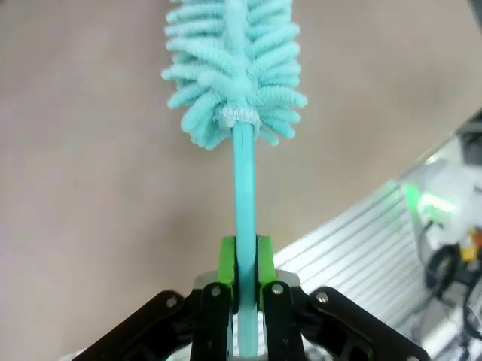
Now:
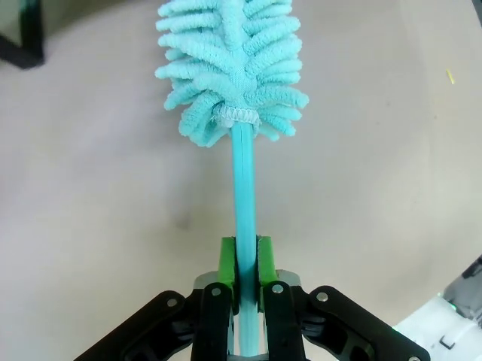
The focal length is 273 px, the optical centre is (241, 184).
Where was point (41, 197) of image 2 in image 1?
[127, 14]
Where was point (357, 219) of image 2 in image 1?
[368, 31]
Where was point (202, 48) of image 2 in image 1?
moved
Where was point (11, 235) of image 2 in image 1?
[90, 51]
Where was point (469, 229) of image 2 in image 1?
[464, 72]
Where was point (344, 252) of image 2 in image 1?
[367, 55]
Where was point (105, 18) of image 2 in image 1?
out of view
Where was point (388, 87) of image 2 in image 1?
out of view
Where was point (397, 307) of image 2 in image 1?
[427, 125]
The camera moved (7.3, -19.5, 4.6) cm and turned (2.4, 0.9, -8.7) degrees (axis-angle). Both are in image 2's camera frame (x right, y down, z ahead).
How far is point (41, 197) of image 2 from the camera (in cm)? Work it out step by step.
Match in image 1: (127, 14)
Lens distortion: too large to triangulate
Depth ≈ 18.7 cm
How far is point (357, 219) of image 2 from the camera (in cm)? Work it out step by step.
Match in image 1: (368, 31)
Lens distortion: too large to triangulate
Depth ≈ 25.4 cm
